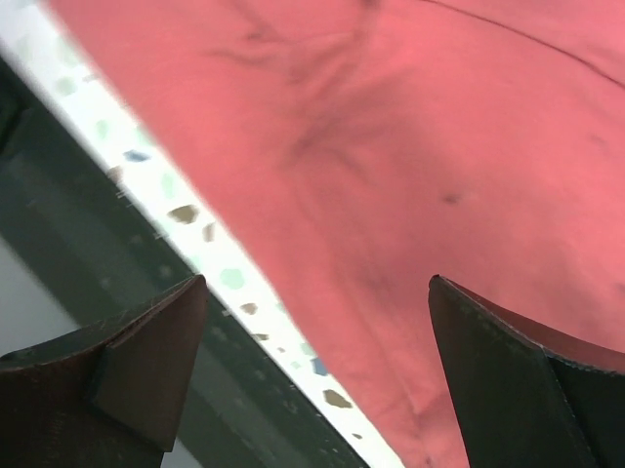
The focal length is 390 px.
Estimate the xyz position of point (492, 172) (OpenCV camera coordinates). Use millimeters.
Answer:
(83, -33, 185)

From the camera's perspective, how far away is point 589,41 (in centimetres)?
16.1

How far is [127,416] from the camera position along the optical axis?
3.47 inches

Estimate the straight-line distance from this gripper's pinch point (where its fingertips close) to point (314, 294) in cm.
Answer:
8.2

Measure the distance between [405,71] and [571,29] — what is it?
0.070 m

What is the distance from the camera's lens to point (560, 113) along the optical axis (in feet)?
0.560

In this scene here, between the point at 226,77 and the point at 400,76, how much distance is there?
93 mm

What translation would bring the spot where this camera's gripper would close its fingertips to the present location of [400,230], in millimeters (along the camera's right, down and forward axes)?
(44, -23, 56)

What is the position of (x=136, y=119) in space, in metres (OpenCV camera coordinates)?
(-0.111, -0.073, 0.230)

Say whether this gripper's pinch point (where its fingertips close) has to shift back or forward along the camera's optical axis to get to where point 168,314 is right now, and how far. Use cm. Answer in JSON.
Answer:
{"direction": "back", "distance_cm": 3.8}

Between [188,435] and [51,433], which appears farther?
[188,435]

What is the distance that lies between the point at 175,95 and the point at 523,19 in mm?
180

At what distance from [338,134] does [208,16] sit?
93 mm

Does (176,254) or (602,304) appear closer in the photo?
(602,304)

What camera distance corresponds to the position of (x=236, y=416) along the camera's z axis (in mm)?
268

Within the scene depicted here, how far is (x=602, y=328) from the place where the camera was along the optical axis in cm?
19.1

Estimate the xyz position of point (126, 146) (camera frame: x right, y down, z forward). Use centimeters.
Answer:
(-12.0, -5.8, 23.7)

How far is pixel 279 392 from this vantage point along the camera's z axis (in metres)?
0.255

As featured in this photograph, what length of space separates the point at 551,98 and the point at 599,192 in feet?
0.160

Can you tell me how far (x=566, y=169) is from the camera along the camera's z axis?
176mm

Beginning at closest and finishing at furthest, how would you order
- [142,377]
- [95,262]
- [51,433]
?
[51,433]
[142,377]
[95,262]

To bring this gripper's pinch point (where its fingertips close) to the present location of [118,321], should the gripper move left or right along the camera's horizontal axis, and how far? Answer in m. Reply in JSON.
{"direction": "left", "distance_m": 0.050}

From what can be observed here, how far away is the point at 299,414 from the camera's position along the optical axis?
0.255m

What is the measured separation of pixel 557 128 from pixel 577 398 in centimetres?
14.9

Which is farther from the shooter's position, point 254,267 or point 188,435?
point 188,435

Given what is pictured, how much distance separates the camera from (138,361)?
93 millimetres

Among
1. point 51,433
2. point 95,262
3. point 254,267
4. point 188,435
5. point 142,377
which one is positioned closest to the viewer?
point 51,433
